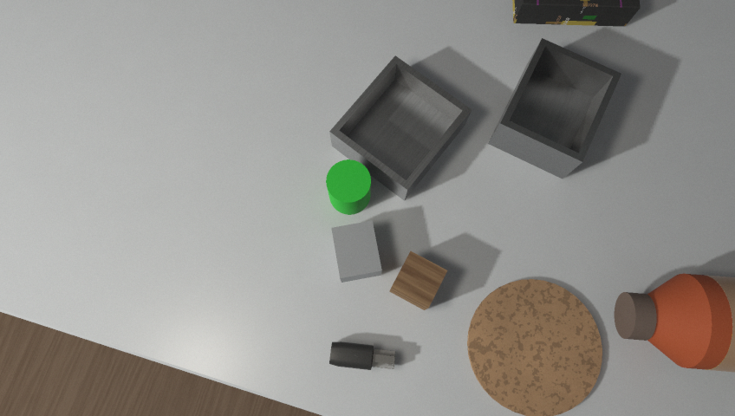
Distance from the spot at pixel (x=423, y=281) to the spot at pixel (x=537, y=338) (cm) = 9.2
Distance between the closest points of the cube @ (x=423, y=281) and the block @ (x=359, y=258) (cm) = 1.1
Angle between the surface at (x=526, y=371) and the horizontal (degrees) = 0
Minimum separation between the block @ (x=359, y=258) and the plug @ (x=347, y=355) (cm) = 4.1
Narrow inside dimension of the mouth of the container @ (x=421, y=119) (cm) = 6.0
